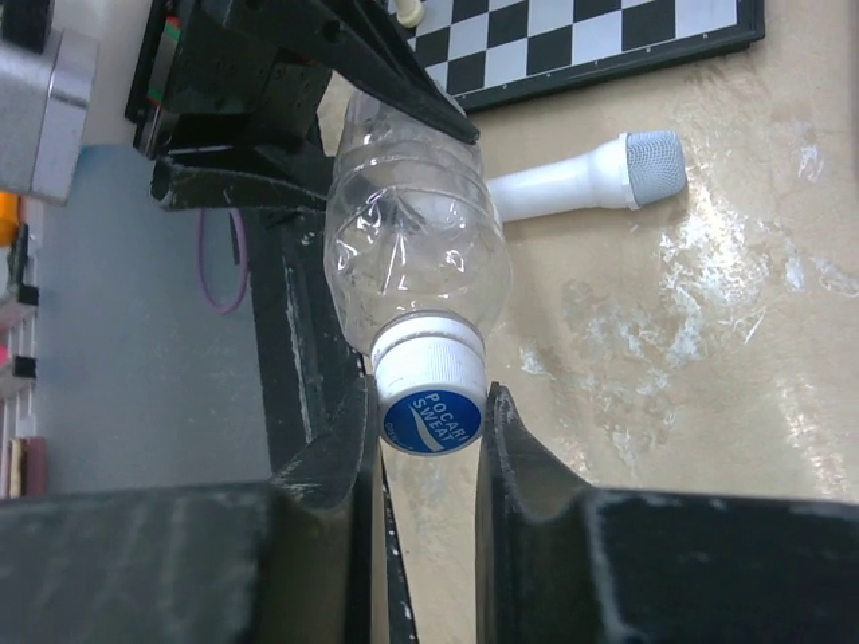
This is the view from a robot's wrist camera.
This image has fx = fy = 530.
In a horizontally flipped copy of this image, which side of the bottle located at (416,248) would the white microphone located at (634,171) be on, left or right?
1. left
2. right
1. left
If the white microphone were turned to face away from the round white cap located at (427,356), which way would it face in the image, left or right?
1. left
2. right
2. right
